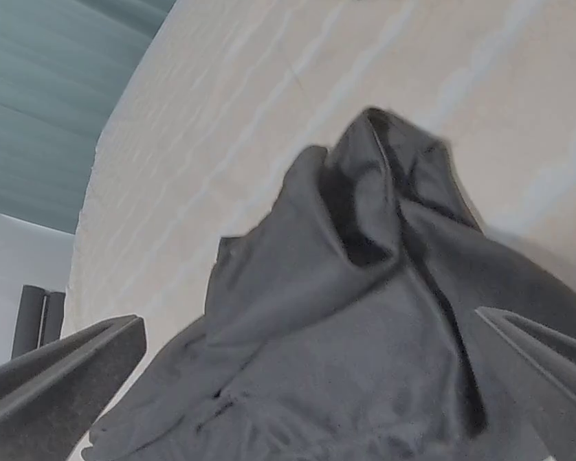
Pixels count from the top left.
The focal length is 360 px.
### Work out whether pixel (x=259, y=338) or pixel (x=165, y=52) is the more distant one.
pixel (x=165, y=52)

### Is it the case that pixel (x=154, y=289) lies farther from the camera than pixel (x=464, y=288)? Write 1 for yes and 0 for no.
1

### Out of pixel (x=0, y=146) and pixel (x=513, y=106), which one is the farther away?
pixel (x=0, y=146)

